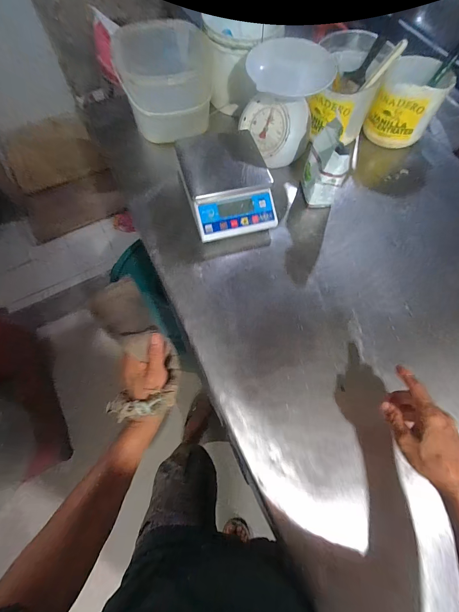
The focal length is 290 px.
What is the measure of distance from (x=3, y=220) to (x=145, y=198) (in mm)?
1222

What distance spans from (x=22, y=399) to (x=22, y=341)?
0.415 m

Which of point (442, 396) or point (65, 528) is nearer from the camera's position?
point (65, 528)

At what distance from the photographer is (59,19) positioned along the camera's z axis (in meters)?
1.463

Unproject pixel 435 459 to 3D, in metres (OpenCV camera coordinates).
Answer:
(0.254, 0.188, 0.348)

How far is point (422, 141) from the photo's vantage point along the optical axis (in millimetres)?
782

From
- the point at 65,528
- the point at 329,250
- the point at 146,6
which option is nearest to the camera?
the point at 65,528

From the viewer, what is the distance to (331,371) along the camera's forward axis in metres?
0.540

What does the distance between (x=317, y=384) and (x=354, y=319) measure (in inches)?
6.30

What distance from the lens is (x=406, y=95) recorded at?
65.5 cm

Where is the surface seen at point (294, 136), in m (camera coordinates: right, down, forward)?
(0.153, -0.394, 0.671)

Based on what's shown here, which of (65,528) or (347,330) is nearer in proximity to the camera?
(65,528)

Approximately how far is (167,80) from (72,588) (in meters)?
0.876

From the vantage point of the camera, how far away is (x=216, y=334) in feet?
1.842

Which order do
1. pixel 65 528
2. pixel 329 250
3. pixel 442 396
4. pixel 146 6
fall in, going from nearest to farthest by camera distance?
pixel 65 528, pixel 442 396, pixel 329 250, pixel 146 6

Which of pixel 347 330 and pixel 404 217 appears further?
pixel 404 217

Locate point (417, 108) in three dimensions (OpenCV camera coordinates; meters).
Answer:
(0.439, -0.461, 0.669)

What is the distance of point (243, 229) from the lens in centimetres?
61.4

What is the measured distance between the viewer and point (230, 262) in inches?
24.43

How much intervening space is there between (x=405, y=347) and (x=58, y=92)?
7.053 ft

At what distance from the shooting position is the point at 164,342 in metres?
0.407

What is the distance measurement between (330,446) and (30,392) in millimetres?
1031

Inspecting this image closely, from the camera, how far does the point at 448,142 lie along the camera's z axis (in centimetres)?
123.7
